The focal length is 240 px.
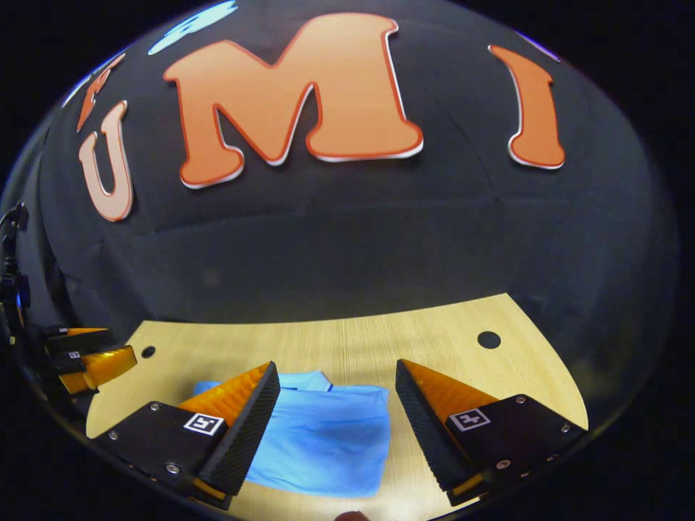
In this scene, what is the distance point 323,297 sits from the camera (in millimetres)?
439

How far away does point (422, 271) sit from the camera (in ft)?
1.306

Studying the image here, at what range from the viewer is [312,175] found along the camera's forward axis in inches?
10.92

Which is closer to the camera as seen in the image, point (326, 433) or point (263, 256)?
point (326, 433)

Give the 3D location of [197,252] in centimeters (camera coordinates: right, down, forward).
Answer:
(-27.1, -1.8, 35.6)

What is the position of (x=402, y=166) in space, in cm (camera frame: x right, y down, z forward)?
(7.3, -13.7, 27.0)

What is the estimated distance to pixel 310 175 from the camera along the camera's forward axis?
277 mm

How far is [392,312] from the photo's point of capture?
48.3 cm

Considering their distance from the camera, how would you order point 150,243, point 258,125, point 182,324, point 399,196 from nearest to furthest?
point 258,125 < point 399,196 < point 150,243 < point 182,324

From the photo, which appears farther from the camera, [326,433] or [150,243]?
[150,243]

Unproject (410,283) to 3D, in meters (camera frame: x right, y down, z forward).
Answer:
(0.118, 0.048, 0.419)

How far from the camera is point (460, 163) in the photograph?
26.5 cm

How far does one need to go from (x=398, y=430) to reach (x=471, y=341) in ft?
0.767

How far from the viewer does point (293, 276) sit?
401 mm

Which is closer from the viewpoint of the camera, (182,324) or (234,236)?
(234,236)

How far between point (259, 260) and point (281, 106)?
0.904ft

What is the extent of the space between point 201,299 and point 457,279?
552 millimetres

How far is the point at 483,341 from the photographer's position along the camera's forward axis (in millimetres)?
366

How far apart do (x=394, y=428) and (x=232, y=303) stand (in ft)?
1.382

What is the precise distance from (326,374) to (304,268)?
0.219 metres

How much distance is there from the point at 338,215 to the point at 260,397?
0.895 feet

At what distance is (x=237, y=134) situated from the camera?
0.234m

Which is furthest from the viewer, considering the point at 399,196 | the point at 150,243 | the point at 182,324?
the point at 182,324
